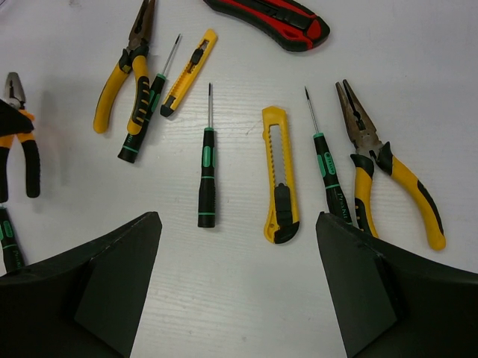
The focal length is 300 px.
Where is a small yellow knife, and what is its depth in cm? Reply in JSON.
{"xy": [188, 73], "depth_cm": 30.2}
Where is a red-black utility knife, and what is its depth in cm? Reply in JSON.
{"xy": [272, 18], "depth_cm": 27.3}
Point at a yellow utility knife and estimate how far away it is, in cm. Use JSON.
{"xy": [278, 175], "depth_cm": 27.2}
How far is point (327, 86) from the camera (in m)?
0.273
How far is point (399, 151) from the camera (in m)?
0.254
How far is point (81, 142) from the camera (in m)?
0.328
